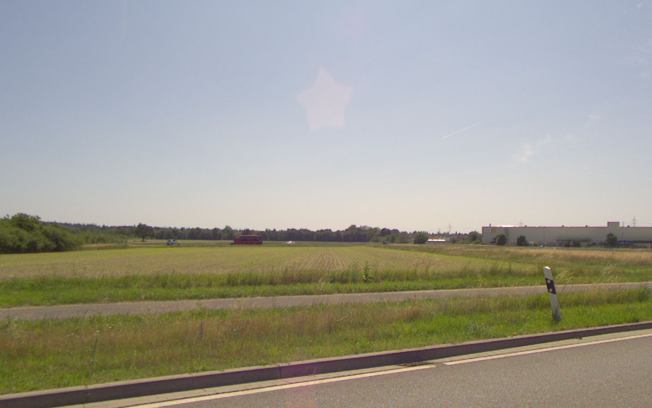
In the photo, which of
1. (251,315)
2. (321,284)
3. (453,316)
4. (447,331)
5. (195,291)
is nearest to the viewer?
(447,331)

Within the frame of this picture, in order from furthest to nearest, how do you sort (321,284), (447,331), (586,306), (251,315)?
1. (321,284)
2. (586,306)
3. (251,315)
4. (447,331)

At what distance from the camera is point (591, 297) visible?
11769mm

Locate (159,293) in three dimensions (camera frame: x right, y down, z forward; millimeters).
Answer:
(-4135, 2133, 12489)

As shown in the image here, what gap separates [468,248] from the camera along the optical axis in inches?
2519

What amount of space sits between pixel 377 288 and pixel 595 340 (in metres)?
7.58

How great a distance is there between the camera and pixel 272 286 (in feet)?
45.7

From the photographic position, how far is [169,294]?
12309 mm

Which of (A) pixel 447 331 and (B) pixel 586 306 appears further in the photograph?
(B) pixel 586 306

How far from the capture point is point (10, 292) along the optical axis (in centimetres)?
1189

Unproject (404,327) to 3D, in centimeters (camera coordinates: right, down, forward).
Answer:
(128, 193, 804)

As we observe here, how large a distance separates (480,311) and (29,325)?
824 centimetres

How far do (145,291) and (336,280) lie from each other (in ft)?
19.4

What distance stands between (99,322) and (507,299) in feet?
26.2

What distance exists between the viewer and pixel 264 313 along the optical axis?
988 centimetres

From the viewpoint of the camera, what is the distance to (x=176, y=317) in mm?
9247

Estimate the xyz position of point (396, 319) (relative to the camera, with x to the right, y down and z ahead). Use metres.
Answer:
(1.24, 1.95, 8.72)

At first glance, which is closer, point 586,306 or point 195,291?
point 586,306

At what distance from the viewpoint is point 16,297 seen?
11190 mm

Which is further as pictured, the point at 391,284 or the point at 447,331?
the point at 391,284

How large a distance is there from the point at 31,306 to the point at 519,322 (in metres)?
9.99

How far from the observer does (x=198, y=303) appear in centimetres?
1126

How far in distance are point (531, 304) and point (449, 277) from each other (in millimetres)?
6656
